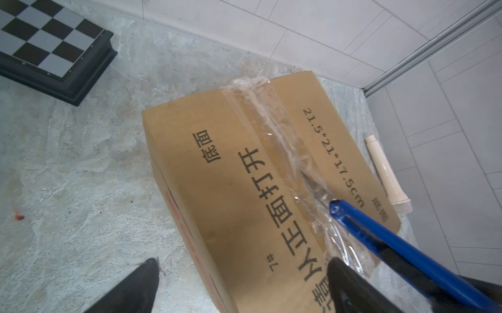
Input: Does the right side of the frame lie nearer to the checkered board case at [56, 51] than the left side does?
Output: No.
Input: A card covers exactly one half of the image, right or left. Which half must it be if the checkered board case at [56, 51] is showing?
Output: Right.
